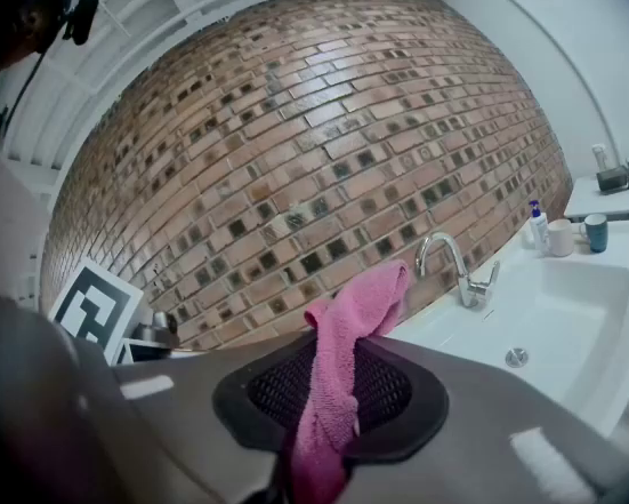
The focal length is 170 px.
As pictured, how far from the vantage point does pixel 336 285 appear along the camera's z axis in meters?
0.452

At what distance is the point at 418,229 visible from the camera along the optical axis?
0.428 metres

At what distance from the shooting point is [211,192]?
0.454 metres

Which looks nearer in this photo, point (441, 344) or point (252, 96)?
point (441, 344)

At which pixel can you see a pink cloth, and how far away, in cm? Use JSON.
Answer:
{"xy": [355, 309], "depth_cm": 9.7}

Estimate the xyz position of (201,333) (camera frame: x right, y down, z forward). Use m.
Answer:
(-0.372, 0.260, 0.490)

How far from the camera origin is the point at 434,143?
15.88 inches

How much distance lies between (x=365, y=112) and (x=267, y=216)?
417mm

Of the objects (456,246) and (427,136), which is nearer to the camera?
(456,246)

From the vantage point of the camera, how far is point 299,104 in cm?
42.1

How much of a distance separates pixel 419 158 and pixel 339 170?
9.68 inches

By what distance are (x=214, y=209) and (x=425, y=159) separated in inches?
24.78

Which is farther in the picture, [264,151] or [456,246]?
[264,151]

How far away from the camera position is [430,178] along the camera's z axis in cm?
41.4

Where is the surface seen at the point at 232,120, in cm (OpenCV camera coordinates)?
(-26.2, -39.9, 43.7)

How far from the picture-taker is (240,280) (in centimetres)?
46.6

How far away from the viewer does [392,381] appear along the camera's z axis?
6.1 cm

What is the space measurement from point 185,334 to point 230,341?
0.178m
